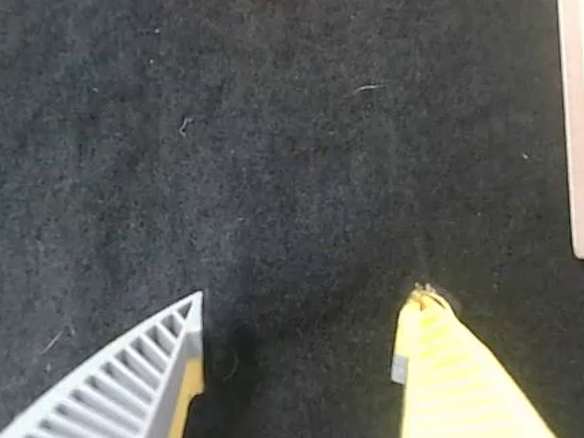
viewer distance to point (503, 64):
14.3 centimetres.
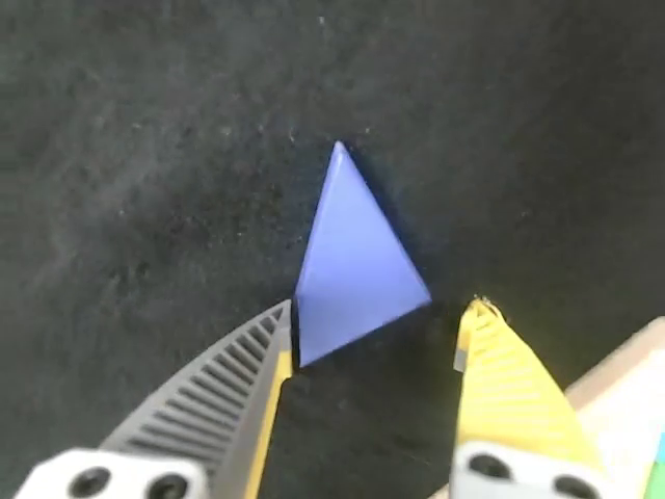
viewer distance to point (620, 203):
12.9 centimetres.
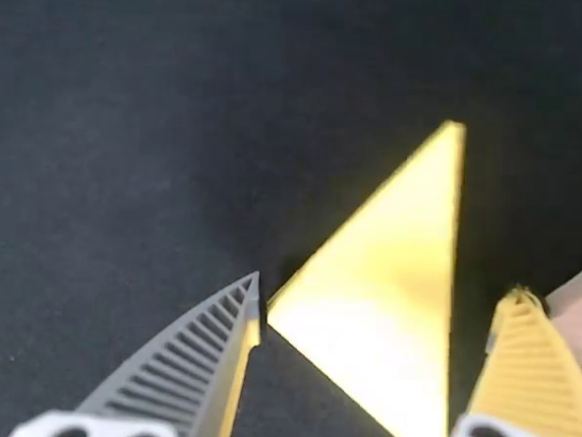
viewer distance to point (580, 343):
10.5 centimetres.
